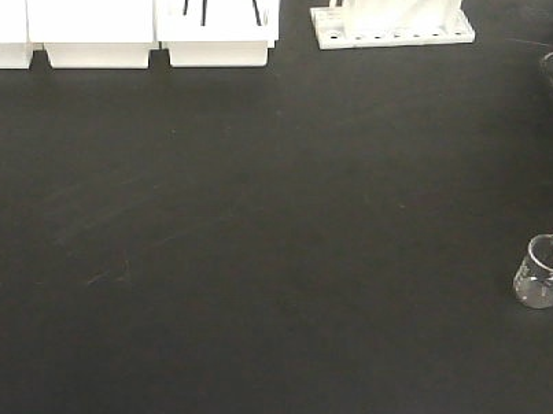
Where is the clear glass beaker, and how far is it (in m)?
(541, 280), 0.662 m
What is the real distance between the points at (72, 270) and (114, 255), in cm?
4.5
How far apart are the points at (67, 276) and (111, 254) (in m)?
0.05
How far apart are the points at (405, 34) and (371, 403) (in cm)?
59.8
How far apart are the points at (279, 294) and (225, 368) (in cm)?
10.1
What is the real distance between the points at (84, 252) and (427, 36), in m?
0.59
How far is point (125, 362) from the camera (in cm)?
61.0
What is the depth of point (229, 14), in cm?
100.2
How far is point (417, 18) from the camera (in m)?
0.95
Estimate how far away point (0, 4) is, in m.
1.00
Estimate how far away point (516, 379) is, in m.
0.60
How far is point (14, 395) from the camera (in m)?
0.59
